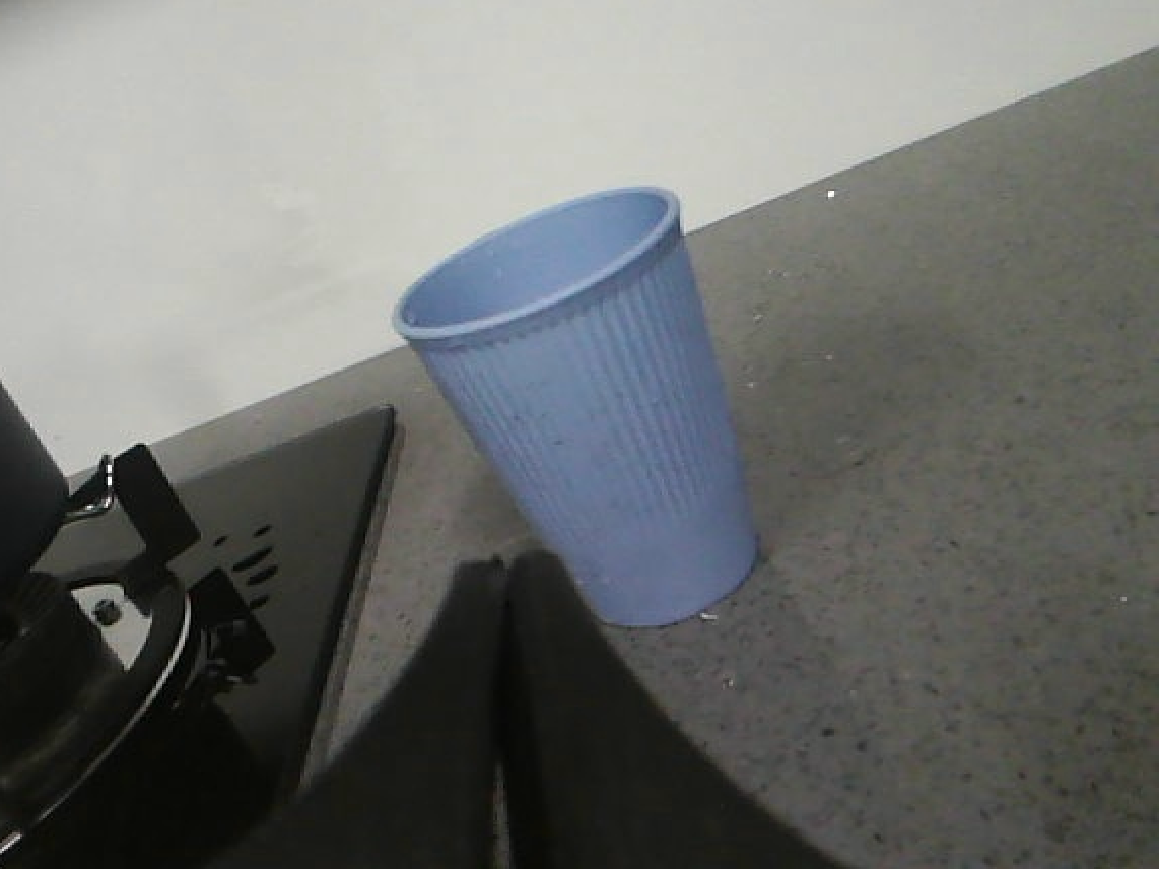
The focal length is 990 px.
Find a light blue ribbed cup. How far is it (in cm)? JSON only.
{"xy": [561, 331], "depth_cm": 22.8}
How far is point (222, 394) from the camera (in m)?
0.607
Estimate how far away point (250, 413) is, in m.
0.589
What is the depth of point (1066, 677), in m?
0.212
